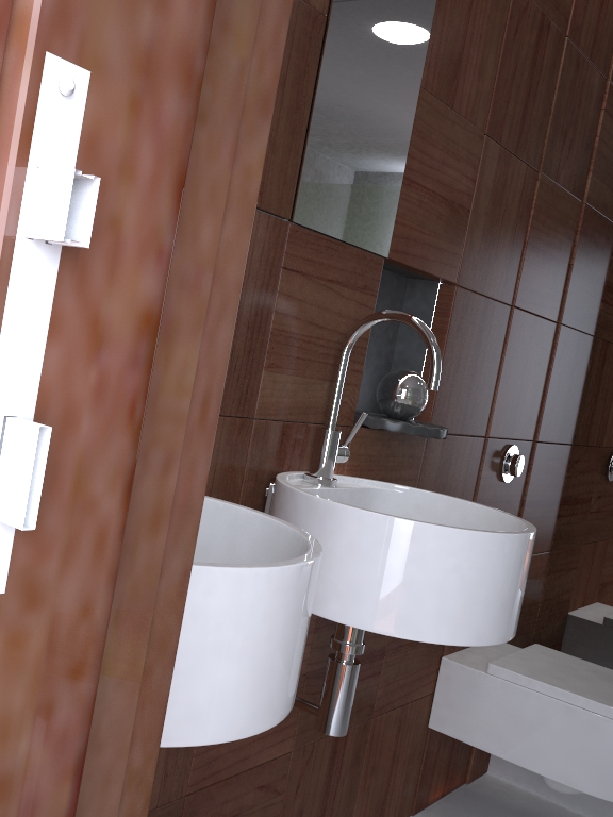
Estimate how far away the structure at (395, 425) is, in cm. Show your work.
Edges: (350, 433), (447, 429)
Actual size ~ 19.4 cm
Size in pixels = sqrt((447 - 350)**2 + (433 - 429)**2) = 97 px
Focal length ~ 940 px
Distance = focal length * actual size / size in pixels = 940 * 19.4 / 97 = 188.0 cm
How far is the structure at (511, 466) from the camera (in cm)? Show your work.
Edges: (515, 444), (507, 483)
Actual size ~ 10.1 cm
Size in pixels = sqrt((515 - 507)**2 + (483 - 444)**2) = 40 px
Distance = focal length * actual size / size in pixels = 940 * 10.1 / 40 = 237.3 cm
